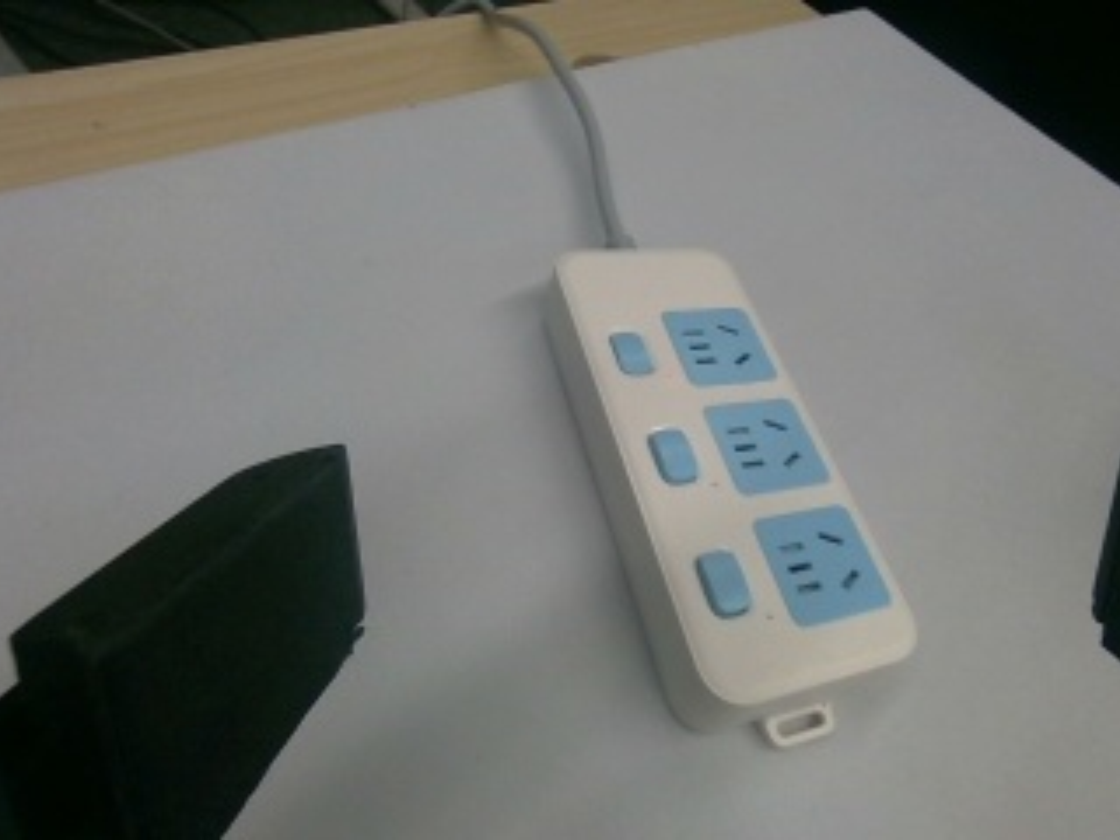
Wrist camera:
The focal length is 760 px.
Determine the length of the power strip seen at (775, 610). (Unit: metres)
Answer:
0.172 meters
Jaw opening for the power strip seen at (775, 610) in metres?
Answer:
0.073 meters
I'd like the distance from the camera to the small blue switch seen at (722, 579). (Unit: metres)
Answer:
0.207 meters
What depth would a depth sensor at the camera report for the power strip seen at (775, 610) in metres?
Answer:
0.207 meters
